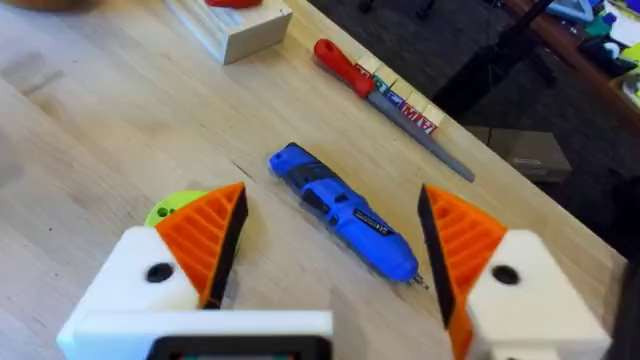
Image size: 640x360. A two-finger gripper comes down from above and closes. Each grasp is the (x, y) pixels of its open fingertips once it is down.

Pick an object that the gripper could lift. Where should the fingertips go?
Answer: [[322, 241], [371, 203]]

